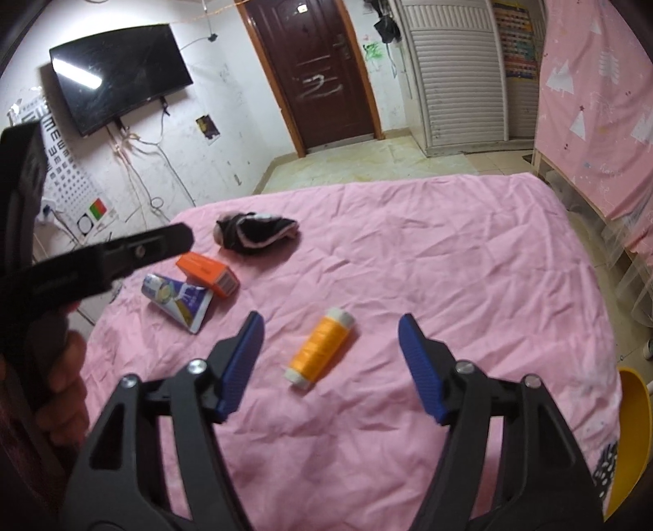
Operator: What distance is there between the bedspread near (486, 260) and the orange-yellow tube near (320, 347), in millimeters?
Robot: Just about 132 mm.
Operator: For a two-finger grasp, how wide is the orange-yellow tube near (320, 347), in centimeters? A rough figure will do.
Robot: It measures about 2 cm.
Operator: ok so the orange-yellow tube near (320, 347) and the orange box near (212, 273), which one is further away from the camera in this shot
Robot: That would be the orange box.
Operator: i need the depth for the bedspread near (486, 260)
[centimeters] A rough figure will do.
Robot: It's roughly 16 cm from the lens.
